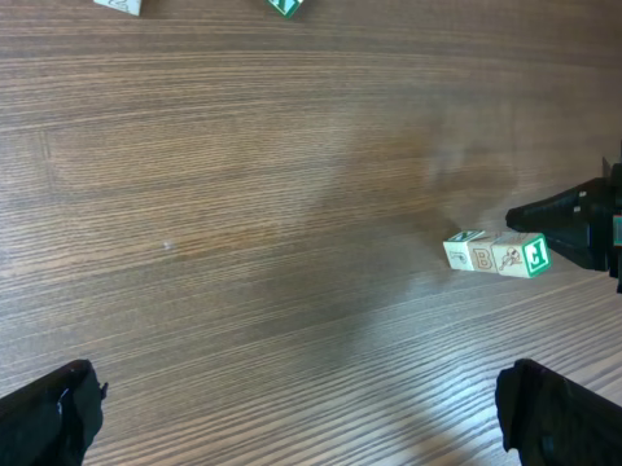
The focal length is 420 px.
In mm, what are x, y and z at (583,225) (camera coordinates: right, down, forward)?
(211, -6, 326)

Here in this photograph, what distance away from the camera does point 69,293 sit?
0.932 ft

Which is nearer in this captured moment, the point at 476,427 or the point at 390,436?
the point at 390,436

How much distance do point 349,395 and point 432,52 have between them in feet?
1.11

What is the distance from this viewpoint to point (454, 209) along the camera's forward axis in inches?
16.75

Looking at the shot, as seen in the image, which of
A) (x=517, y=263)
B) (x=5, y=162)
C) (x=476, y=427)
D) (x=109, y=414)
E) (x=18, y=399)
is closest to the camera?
(x=18, y=399)

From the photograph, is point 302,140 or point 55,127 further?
point 302,140

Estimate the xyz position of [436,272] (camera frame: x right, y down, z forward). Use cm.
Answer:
(12.2, 3.9, 41.4)

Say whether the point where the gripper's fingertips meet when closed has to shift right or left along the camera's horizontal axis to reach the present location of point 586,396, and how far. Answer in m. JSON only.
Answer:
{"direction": "right", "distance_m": 0.050}

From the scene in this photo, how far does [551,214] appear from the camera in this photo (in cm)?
36.8

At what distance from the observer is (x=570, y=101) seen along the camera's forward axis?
1.648 ft

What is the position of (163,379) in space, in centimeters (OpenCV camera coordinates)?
(-10.9, 10.9, 30.9)

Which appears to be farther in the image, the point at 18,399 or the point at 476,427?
the point at 476,427

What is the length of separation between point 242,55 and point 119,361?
0.25 meters

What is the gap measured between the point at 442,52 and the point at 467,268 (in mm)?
217

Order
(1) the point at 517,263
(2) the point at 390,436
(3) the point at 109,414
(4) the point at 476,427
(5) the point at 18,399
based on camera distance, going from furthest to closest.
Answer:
1. (4) the point at 476,427
2. (2) the point at 390,436
3. (1) the point at 517,263
4. (3) the point at 109,414
5. (5) the point at 18,399

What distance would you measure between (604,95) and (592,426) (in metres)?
0.60

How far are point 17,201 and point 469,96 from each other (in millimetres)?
411

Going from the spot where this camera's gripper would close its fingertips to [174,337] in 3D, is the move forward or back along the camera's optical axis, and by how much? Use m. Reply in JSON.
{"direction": "forward", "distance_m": 0.217}

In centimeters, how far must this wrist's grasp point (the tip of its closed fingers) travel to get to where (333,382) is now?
28.8

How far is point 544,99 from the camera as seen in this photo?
1.585ft

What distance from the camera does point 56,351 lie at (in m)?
0.28

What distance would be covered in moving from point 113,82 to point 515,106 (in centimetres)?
40.3

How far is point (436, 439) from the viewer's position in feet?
1.35

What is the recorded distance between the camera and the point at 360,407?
37.7 cm

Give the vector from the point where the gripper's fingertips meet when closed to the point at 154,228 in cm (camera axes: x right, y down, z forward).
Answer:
(-11.3, -3.7, 21.3)

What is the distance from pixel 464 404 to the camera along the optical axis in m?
0.43
